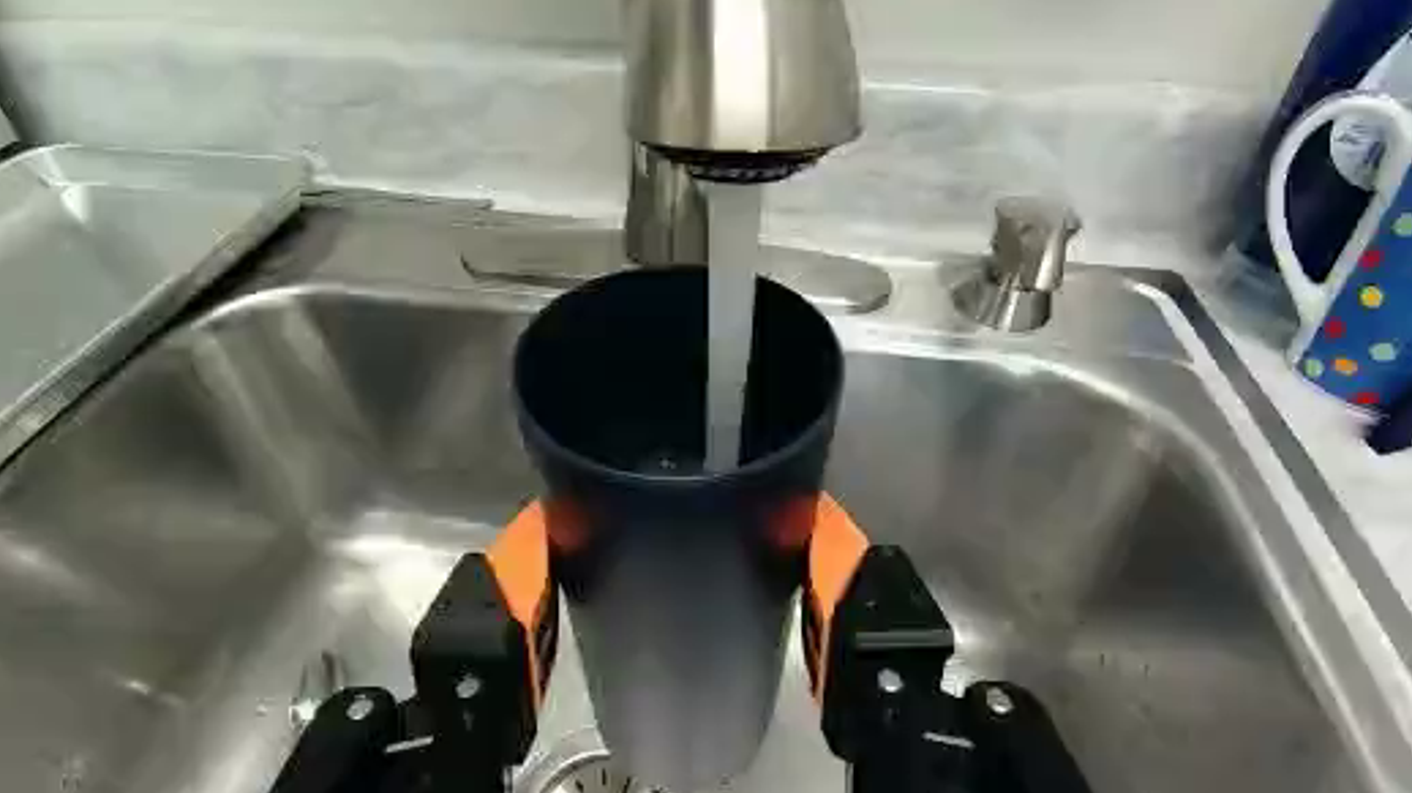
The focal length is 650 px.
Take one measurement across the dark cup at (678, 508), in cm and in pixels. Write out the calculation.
Actual size: about 14.1 cm
Edge pixels: (678, 268), (678, 788)
Size in the image = 788 - 268 = 520 px
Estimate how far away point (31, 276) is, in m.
0.404
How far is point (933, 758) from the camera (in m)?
0.115
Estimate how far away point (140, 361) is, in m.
0.335
